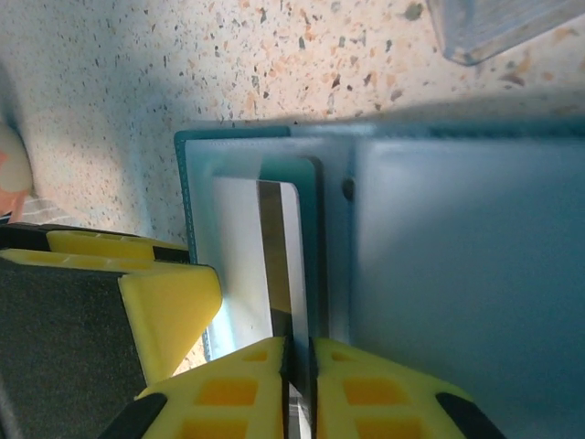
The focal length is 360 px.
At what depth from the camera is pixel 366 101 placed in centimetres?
8.4

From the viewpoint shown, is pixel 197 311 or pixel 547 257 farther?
pixel 197 311

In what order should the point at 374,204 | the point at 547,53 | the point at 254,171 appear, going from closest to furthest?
the point at 547,53 → the point at 374,204 → the point at 254,171

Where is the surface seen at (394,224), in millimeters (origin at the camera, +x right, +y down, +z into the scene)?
(22, 0, 79)

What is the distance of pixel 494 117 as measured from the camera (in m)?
0.067

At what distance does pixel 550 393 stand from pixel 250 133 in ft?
0.325

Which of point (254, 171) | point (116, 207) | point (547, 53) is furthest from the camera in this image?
point (116, 207)

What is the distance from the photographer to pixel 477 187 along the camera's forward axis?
0.217ft

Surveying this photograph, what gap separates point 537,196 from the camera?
6.0cm

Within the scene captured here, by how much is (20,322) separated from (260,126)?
0.269 feet

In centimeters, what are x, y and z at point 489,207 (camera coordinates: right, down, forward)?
(3.6, -0.3, 6.6)

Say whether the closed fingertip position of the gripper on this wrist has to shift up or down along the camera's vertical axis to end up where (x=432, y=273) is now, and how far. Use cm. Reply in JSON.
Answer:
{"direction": "up", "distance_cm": 2.4}

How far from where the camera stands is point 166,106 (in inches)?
5.83

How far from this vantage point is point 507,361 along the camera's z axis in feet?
0.225

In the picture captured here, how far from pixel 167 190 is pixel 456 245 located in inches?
5.20

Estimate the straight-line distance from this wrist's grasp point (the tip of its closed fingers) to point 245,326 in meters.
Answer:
0.036

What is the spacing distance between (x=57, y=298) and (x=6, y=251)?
0.029 meters

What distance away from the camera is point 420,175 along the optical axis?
0.073 meters

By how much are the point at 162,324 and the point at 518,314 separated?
0.087m

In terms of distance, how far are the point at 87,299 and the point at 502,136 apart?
101mm

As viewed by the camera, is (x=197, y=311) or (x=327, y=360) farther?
(x=197, y=311)

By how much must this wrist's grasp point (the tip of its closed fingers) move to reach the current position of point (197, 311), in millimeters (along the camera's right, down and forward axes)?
(-33, -6, 24)

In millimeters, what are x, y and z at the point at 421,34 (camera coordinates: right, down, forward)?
(26, -38, 72)

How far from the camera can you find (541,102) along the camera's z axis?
61mm

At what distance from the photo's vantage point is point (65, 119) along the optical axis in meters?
0.246

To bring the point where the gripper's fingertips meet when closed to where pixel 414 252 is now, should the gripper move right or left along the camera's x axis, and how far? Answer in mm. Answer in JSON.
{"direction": "right", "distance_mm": 25}

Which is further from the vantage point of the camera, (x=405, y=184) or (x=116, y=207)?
(x=116, y=207)
